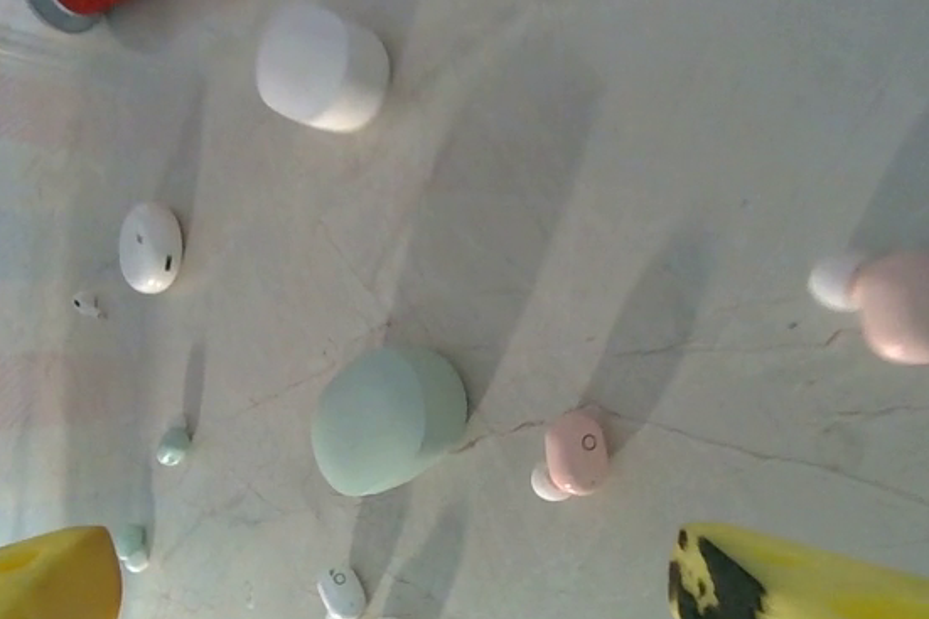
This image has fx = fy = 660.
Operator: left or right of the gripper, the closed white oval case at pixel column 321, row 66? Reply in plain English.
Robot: To center on the closed white oval case at pixel column 321, row 66, the arm must translate left.
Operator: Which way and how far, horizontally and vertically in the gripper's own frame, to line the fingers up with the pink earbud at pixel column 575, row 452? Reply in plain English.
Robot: In the gripper frame, pointing the fingers straight at the pink earbud at pixel column 575, row 452 calls for a shift of 49 mm right and 38 mm down.
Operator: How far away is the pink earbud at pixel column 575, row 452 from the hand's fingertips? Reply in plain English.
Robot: The Euclidean distance from the gripper fingertips to the pink earbud at pixel column 575, row 452 is 95 mm.
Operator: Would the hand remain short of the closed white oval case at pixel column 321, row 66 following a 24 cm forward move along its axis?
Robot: No
